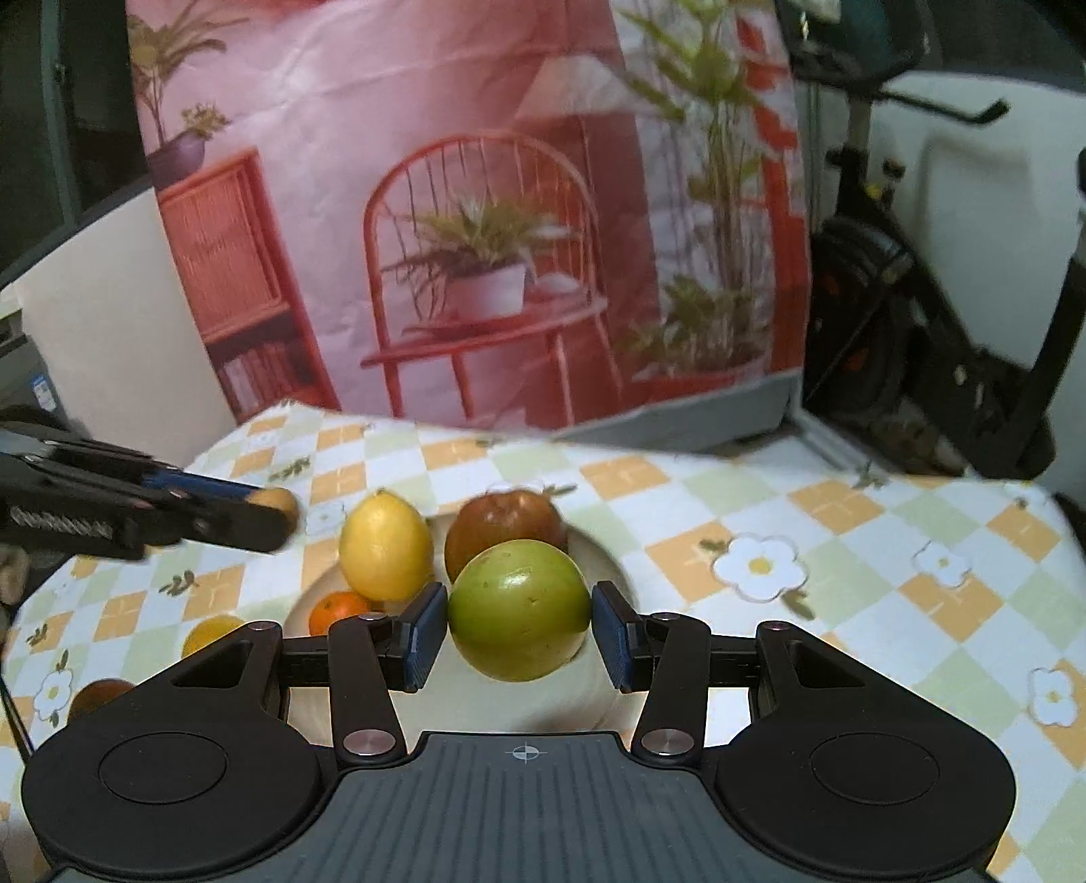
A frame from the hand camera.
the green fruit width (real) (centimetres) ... 4.0
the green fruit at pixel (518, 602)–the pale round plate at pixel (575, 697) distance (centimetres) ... 11.5
